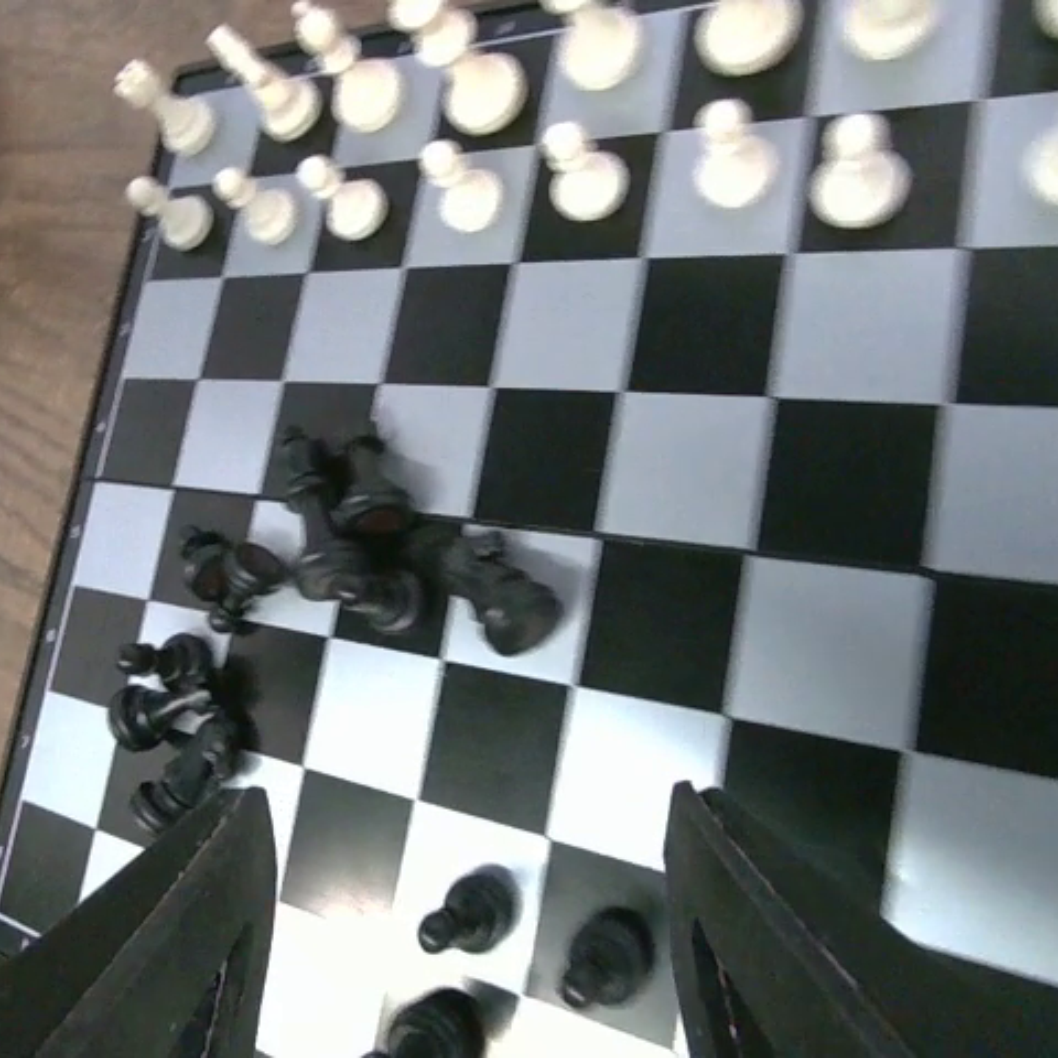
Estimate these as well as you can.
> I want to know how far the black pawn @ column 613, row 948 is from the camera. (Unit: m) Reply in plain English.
Looks like 0.159 metres.
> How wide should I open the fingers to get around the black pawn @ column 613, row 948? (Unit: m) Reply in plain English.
0.016 metres or so.
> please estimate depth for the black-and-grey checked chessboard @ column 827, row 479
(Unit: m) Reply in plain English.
The black-and-grey checked chessboard @ column 827, row 479 sits about 0.166 metres away.
